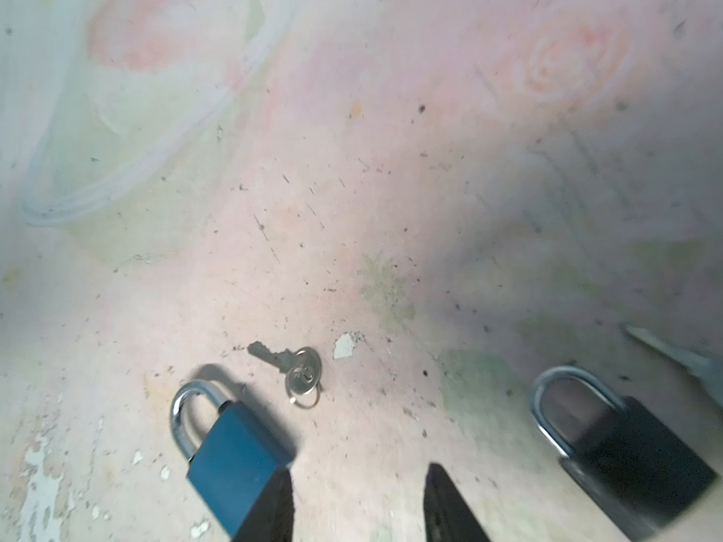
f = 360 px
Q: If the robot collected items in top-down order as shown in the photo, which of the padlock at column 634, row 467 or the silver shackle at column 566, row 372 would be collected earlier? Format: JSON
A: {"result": "the silver shackle"}
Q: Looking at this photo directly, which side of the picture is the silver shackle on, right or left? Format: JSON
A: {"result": "right"}
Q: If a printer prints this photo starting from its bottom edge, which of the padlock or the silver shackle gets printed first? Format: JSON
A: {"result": "the padlock"}
